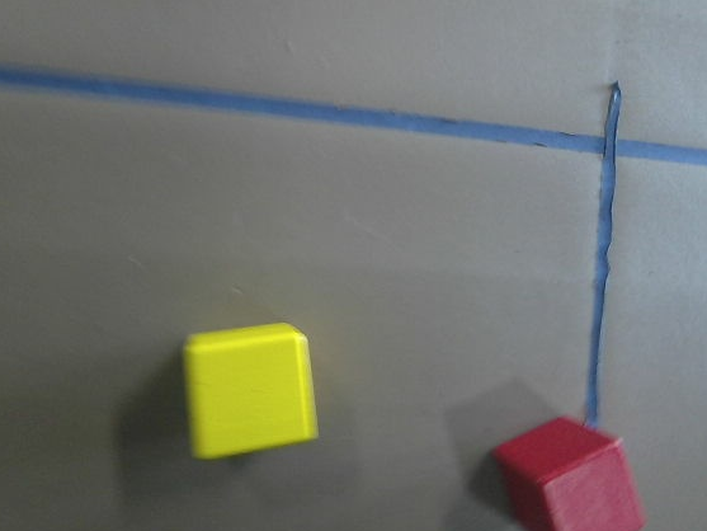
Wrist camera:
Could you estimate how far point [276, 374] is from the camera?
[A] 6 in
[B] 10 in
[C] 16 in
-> B
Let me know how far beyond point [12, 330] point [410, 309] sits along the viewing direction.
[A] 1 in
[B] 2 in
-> B
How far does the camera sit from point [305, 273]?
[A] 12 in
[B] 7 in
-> A
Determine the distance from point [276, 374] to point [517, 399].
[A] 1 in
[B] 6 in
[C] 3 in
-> B
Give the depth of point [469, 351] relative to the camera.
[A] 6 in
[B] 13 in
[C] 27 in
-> B
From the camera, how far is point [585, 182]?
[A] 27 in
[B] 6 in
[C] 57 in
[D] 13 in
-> D
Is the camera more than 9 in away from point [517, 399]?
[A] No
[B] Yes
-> B
